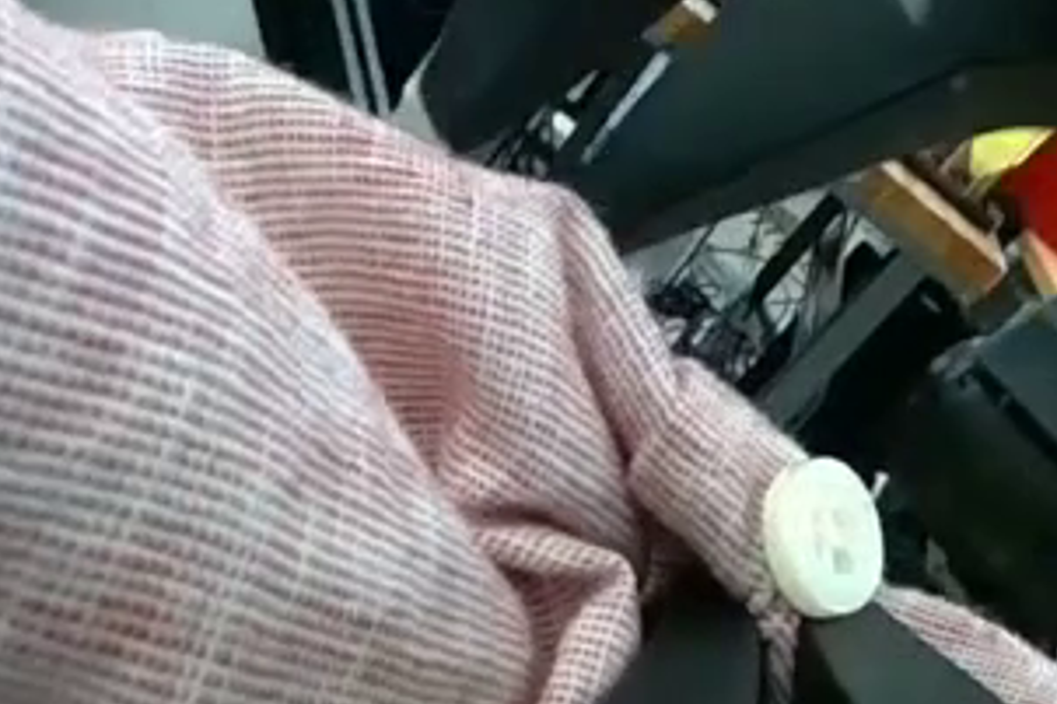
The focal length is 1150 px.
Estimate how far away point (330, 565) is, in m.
0.084
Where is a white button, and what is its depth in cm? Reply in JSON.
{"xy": [820, 516], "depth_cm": 9.6}
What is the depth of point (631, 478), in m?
0.100
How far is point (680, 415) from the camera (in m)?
0.099
